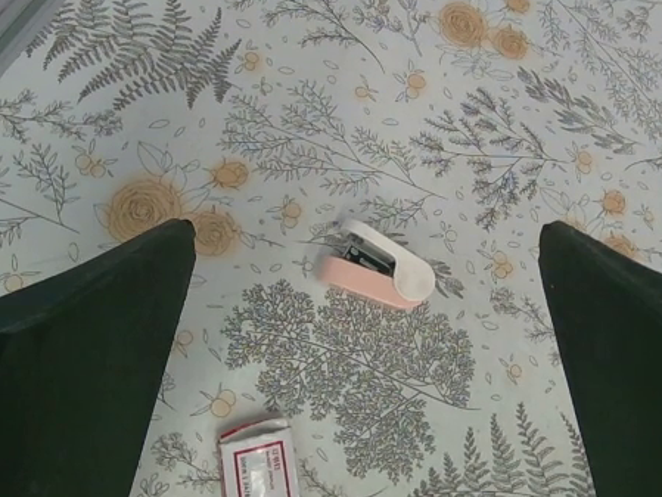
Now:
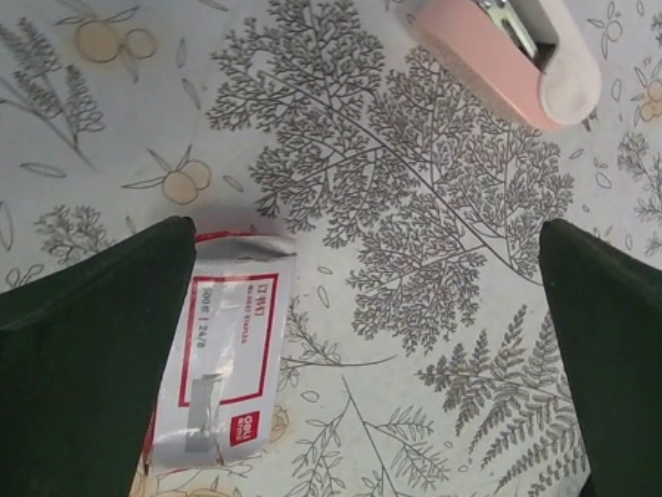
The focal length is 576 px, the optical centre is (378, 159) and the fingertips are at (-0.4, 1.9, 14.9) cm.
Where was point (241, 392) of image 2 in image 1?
out of view
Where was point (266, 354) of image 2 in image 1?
[289, 494]
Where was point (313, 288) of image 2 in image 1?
[314, 450]
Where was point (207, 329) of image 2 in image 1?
[248, 484]
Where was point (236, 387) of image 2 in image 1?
out of view
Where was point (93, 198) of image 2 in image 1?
[177, 426]
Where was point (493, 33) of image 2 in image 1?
[357, 269]
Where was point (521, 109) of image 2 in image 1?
[391, 302]
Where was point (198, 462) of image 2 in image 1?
out of view
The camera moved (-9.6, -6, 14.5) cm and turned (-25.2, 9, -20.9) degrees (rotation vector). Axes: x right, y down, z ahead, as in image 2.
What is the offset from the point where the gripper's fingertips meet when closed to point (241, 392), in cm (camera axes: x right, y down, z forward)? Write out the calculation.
Match in image 1: out of view, so can't triangulate
Depth by eye ≈ 18.1 cm
Right of the camera = (x − centre x) × depth ÷ focal length = (241 − 378) × 18.1 ÷ 576 = -4.3 cm
Down from the camera = (y − centre y) × depth ÷ focal length = (392 − 159) × 18.1 ÷ 576 = 7.3 cm
From the fingertips = (right, down, depth) − fingertips = (-4.3, 7.3, 18.1) − (-0.4, 1.9, 14.9) = (-3.9, 5.4, 3.2) cm
Between the fingers? no
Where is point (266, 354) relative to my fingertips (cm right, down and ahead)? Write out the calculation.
Match in image 1: (289, 494)
Lens distortion: small
With the camera's turn undone = (289, 494) rotated by (25.2, -9, 20.9) degrees = (148, 159)
Shift in y = 159 − 354 = -195 px
Pixels from centre = 159 − 159 = 0 px
Depth = (focal length × move down − pixels from centre × move ahead) ÷ shift = (576 × (-6) − 0 × 14.5) ÷ (-195) = (-3456 − 0) ÷ (-195) = -3456 ÷ (-195) = 17.7 cm
Right of the camera = (x − centre x) × depth ÷ focal length = (266 − 378) × 17.7 ÷ 576 = -3.4 cm
Down from the camera = (y − centre y) × depth ÷ focal length = (354 − 159) × 17.7 ÷ 576 = 6.0 cm
From the fingertips = (right, down, depth) − fingertips = (-3.4, 6.0, 17.7) − (-0.4, 1.9, 14.9) = (-3.0, 4.1, 2.8) cm
Between the fingers? no
